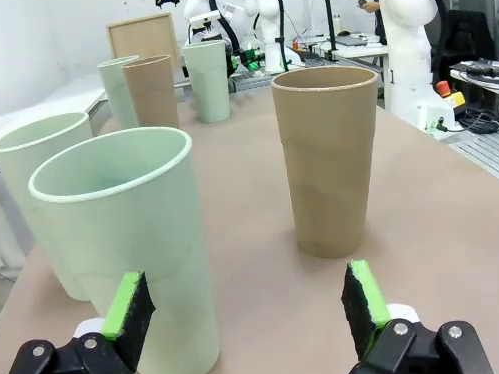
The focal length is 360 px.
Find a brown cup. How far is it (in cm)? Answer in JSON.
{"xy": [325, 105], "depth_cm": 24.3}
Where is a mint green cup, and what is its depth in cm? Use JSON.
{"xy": [119, 191], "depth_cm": 14.4}
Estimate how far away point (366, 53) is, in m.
1.895
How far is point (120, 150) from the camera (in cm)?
22.1
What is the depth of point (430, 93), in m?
0.774
